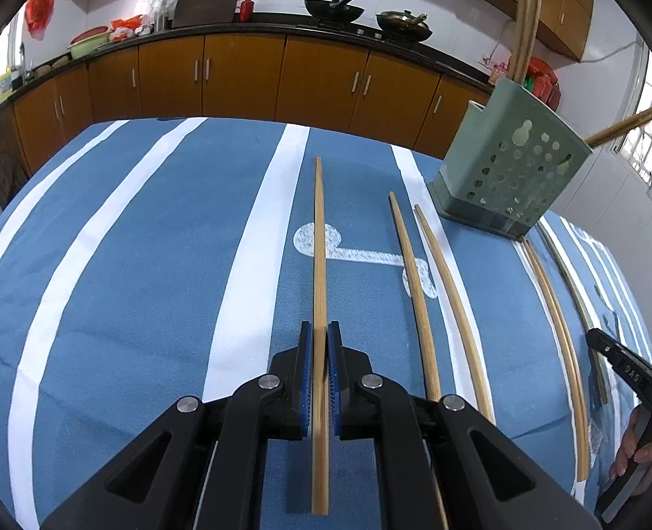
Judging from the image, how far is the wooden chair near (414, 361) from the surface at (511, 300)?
I don't see any wooden chair in this image.

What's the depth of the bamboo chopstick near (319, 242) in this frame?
16.8 centimetres.

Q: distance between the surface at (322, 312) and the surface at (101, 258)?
14.7 centimetres.

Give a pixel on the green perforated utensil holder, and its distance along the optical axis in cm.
(512, 166), 17.6 centimetres

